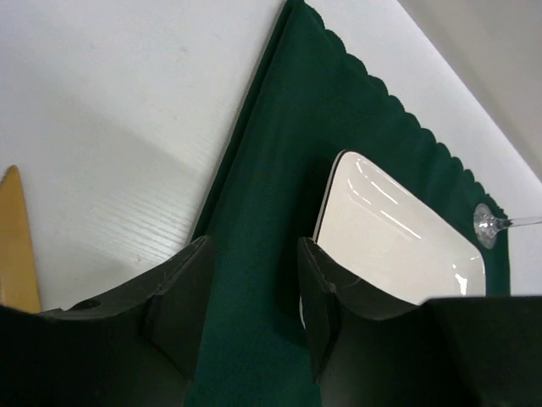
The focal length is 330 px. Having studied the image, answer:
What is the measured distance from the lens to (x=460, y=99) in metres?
0.51

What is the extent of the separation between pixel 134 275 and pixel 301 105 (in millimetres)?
190

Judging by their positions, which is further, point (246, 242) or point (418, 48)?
point (418, 48)

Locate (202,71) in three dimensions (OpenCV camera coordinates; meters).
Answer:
(-0.052, -0.101, 0.245)

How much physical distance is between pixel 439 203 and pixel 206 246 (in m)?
0.35

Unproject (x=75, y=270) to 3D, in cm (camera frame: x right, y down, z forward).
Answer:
(-10.6, 3.3, 17.5)

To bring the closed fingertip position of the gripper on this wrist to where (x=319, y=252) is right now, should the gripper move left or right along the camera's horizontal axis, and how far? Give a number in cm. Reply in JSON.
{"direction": "right", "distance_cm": 2.3}

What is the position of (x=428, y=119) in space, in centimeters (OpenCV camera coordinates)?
(20.4, -11.7, 43.1)

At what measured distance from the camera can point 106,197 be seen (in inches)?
7.52

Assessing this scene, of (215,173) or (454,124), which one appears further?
(454,124)

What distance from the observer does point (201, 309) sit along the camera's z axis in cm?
12.7

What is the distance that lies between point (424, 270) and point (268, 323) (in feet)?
0.62

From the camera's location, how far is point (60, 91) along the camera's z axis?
7.38 inches

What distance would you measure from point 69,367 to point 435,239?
358 mm

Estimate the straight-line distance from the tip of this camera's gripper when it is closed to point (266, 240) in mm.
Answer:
91

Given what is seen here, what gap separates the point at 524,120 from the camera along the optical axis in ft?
1.97

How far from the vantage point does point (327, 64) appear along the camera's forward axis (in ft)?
1.04

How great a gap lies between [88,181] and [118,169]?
0.060 ft

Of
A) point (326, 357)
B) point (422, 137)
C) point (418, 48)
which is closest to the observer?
point (326, 357)

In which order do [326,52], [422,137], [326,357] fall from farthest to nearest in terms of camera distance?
[422,137], [326,52], [326,357]

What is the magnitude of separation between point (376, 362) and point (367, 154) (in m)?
0.30

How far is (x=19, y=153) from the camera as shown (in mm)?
171

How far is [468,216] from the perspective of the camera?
17.17 inches

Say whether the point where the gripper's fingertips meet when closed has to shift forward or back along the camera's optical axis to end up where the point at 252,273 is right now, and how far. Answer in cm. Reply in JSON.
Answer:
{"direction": "forward", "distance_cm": 7.8}

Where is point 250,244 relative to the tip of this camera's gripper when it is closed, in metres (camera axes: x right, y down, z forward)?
(-0.010, 0.009, 0.080)

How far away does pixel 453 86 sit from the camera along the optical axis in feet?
1.65

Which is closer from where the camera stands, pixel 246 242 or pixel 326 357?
pixel 326 357
